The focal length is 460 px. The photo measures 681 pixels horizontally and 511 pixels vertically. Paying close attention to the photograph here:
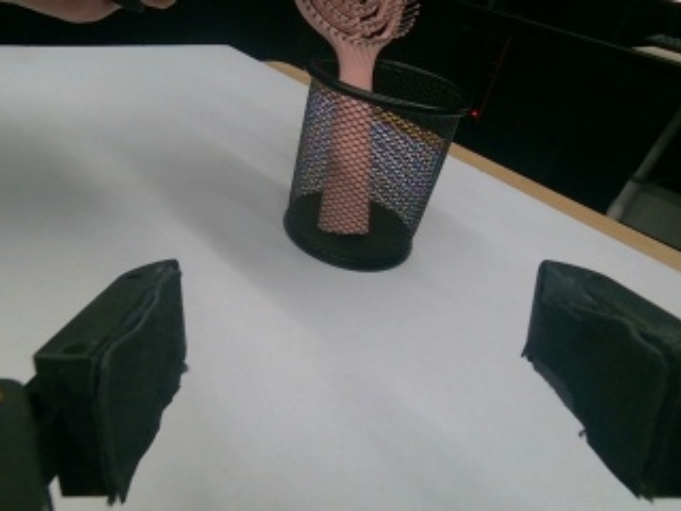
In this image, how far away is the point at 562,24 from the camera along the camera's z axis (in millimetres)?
1325

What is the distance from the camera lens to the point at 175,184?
30.0cm

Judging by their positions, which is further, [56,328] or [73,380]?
[56,328]

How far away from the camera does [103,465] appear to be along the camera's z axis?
0.062 m

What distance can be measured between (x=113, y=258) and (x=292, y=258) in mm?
94

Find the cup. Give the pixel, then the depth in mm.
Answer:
(409, 160), 236 mm

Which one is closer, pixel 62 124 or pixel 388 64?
pixel 388 64

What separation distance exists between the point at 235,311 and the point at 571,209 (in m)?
0.375

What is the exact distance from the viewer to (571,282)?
0.084 meters

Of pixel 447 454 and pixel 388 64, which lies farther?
pixel 388 64

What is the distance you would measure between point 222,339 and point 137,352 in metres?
0.135

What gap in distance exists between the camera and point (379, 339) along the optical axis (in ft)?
0.736

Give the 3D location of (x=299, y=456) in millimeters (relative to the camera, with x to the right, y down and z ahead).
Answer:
(-15, 73, 165)

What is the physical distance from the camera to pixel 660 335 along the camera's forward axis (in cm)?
6.7

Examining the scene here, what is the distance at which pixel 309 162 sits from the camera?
25.4cm

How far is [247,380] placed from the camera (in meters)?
0.188

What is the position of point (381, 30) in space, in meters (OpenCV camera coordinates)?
(0.022, -0.123, 0.255)

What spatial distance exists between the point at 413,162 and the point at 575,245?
0.186m
